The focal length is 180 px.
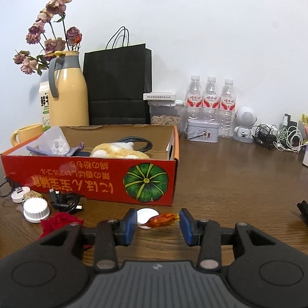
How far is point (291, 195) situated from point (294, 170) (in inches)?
6.75

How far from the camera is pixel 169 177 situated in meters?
0.219

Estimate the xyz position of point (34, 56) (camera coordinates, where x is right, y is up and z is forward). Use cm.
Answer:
(-64.8, 55.5, 68.2)

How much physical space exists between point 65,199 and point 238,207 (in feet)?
0.854

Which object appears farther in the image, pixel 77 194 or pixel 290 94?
pixel 290 94

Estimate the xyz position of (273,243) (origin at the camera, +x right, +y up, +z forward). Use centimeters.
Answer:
(5.6, -4.0, 6.0)

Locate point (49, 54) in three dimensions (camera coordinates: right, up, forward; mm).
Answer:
(-369, 367, 474)

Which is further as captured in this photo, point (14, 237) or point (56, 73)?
point (56, 73)

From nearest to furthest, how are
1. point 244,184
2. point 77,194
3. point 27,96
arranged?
point 77,194, point 244,184, point 27,96

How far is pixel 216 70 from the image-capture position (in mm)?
598

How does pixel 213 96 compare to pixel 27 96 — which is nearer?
pixel 213 96

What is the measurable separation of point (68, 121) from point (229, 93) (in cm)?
56.0

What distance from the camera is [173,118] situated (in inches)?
22.11

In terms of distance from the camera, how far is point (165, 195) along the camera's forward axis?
0.231 meters

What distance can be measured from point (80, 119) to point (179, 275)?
55.9cm

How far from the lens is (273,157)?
452 mm

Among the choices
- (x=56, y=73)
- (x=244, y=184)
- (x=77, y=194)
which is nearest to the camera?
(x=77, y=194)

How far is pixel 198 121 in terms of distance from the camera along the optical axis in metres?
0.568

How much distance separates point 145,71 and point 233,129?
39.2 cm

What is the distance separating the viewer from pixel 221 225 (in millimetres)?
199

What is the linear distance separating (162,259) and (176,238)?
34 mm

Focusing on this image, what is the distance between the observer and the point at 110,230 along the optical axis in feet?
0.267

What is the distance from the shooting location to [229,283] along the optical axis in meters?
0.041
